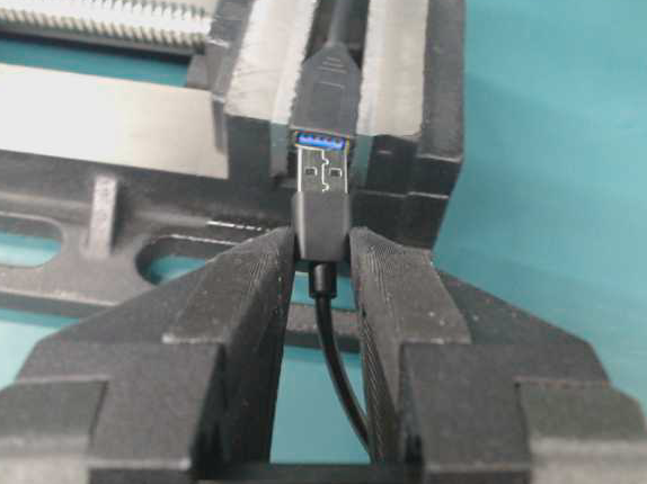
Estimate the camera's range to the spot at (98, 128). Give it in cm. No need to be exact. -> 22 cm
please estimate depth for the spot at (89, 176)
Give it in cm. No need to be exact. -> 22 cm
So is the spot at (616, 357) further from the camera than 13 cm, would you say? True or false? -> true
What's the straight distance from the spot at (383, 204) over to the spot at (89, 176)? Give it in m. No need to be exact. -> 0.09 m
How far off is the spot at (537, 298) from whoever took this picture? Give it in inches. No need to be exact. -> 10 in
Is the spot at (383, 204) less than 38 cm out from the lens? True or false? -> true
